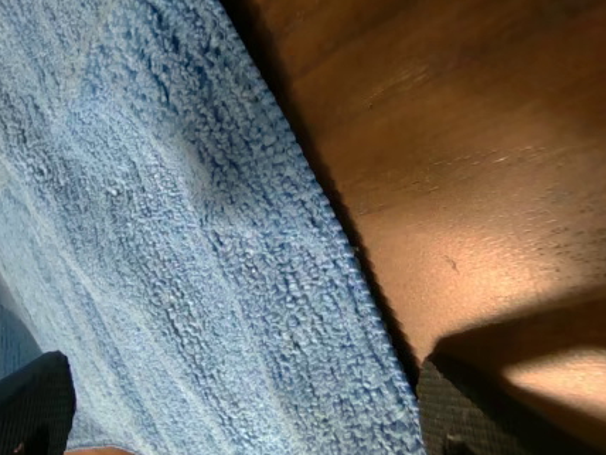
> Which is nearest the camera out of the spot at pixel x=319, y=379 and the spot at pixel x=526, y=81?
The spot at pixel x=526, y=81 sits closer.
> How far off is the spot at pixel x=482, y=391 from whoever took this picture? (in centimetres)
I'd say 7.9 cm.
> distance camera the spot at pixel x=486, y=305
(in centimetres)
Around 8.4 cm.
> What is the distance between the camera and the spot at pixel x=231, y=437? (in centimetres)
Maybe 15.3 cm.
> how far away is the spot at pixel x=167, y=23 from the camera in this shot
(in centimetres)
Roughly 9.6 cm from the viewpoint.
